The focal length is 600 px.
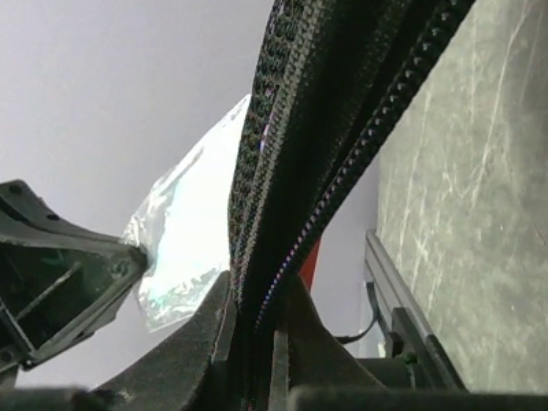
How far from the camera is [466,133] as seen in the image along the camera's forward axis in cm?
38.3

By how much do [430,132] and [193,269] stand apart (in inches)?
10.90

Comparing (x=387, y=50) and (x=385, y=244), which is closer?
(x=387, y=50)

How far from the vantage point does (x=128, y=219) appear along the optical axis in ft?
2.40

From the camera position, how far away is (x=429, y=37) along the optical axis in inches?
3.21

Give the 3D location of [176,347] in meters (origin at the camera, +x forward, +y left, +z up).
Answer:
(0.093, 0.015, -0.022)

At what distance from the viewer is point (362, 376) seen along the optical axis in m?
0.08

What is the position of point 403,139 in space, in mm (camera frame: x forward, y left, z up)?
(561, -123, 63)

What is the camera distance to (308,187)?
95 mm

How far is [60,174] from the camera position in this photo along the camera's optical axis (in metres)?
0.71

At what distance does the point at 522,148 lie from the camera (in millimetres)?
300

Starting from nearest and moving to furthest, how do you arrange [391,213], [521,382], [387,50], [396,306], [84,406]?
1. [84,406]
2. [387,50]
3. [521,382]
4. [396,306]
5. [391,213]

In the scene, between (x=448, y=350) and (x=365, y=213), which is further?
(x=365, y=213)

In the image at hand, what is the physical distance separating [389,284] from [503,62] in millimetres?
321

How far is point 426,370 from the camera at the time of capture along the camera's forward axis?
0.44 metres

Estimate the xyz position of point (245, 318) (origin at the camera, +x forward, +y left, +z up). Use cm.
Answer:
(10.7, 0.5, -2.0)

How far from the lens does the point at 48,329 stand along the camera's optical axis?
31.2cm

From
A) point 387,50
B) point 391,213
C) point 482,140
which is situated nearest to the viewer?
point 387,50

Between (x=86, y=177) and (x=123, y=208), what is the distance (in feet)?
0.19

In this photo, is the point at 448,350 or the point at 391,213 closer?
the point at 448,350

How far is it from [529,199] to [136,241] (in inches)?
7.72

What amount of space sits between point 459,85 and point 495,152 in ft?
0.25
